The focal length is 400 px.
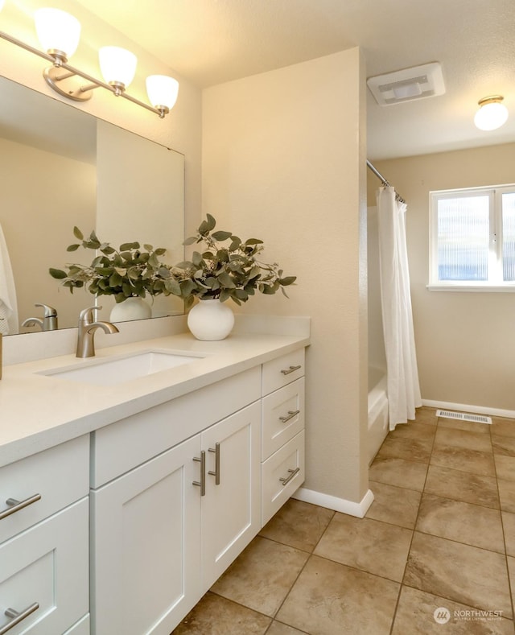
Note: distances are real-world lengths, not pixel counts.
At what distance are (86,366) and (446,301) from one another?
9.91ft

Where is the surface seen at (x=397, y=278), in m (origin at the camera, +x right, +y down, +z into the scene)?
(1.01, -0.28, 2.88)

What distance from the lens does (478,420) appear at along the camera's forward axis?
315 centimetres

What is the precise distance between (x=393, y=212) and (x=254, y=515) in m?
2.22

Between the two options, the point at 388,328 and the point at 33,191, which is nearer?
the point at 33,191

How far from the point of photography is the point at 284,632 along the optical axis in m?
1.25

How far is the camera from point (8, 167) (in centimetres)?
127

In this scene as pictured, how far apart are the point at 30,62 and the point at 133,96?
483 millimetres

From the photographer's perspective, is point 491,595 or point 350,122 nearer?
point 491,595

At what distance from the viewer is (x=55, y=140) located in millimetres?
1422

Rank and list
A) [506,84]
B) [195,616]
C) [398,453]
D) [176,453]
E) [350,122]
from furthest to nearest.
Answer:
1. [398,453]
2. [506,84]
3. [350,122]
4. [195,616]
5. [176,453]

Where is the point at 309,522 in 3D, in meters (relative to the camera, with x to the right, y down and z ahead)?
(0.24, 0.95, 1.84)

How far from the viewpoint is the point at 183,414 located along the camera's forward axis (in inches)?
43.6

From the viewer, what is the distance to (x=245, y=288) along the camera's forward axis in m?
1.77

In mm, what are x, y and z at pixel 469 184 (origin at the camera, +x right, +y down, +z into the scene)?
(1735, -1087, 3260)

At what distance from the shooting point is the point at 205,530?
47.6 inches

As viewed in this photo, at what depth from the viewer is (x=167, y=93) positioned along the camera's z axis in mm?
1710

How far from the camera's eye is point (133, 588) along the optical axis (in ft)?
3.14

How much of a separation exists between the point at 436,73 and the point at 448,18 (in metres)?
0.40

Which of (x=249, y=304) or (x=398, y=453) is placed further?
(x=398, y=453)

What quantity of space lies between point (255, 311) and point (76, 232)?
960mm

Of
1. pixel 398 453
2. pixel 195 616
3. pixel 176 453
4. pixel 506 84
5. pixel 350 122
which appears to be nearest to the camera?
pixel 176 453

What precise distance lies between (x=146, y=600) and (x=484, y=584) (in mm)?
1226
